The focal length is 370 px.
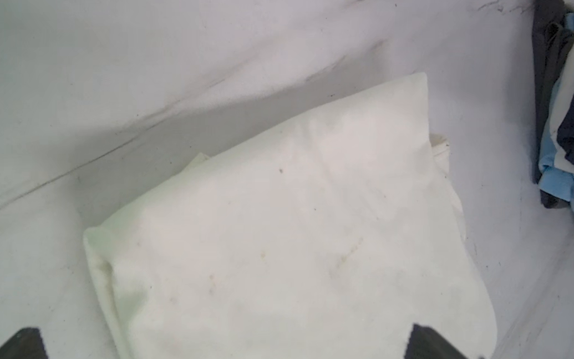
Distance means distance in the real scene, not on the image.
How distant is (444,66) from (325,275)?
22.5 cm

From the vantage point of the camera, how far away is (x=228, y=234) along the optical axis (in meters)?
0.187

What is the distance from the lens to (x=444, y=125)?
0.361m

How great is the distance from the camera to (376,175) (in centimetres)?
26.4

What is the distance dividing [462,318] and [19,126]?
0.342m

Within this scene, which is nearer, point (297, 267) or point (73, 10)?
point (73, 10)

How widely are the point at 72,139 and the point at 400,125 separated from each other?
0.685ft

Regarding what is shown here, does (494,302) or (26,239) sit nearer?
(26,239)

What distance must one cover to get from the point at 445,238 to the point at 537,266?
0.246 m

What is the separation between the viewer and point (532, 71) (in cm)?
49.4

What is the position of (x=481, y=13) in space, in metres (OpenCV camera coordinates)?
(0.193, -0.160, 0.407)

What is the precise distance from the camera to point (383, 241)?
27.4 centimetres

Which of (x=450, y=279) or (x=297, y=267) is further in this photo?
(x=450, y=279)

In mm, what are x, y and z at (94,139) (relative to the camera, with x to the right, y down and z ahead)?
(-88, -17, 158)

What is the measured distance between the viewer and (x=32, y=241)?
0.144m

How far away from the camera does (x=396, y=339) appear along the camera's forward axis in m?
0.287

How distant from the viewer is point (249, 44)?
214 millimetres

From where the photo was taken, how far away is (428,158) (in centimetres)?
30.3

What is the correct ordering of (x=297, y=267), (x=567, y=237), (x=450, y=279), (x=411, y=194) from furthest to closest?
(x=567, y=237) → (x=450, y=279) → (x=411, y=194) → (x=297, y=267)

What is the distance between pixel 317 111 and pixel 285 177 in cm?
4.2

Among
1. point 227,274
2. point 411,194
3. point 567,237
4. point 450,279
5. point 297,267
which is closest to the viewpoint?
point 227,274

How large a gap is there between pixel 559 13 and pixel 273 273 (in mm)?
486

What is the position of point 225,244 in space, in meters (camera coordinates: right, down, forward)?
(-0.031, 0.029, 0.186)
